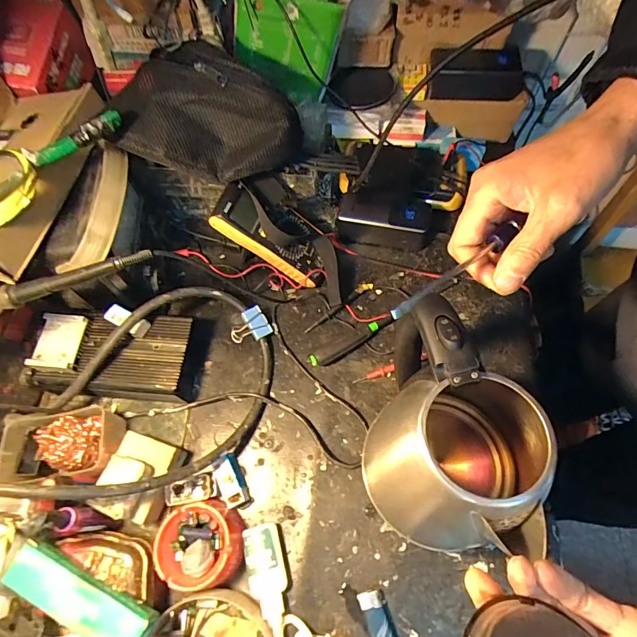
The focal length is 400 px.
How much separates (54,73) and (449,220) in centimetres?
57.7

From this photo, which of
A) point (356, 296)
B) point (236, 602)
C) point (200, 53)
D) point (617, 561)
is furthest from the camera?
point (617, 561)

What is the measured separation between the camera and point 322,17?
47.3cm

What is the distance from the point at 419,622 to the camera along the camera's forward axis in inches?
15.74

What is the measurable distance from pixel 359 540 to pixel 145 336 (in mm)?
349

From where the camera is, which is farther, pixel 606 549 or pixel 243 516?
pixel 606 549

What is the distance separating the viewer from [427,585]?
41.1 cm

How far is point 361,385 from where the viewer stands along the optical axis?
1.681 ft

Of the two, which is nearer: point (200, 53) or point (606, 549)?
point (200, 53)

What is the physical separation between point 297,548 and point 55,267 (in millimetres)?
401

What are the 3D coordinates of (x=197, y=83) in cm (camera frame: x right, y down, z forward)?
(-13.5, -26.1, 44.4)

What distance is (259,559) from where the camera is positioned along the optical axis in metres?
0.419

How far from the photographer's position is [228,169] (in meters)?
0.467

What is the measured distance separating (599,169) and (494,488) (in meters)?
0.308

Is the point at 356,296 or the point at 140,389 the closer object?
the point at 140,389

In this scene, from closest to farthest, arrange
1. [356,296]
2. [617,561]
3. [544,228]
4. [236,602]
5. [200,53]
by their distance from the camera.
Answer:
[544,228] → [236,602] → [200,53] → [356,296] → [617,561]

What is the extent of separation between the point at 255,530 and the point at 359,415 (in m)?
0.173

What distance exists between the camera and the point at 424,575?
41.5cm

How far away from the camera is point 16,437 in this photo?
1.628 ft

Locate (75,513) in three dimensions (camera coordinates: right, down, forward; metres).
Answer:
(-0.237, 0.190, 0.389)

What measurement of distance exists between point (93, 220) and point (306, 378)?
304mm

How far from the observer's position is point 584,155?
25.2 cm

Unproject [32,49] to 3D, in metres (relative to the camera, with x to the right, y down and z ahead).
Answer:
(-0.352, -0.331, 0.491)
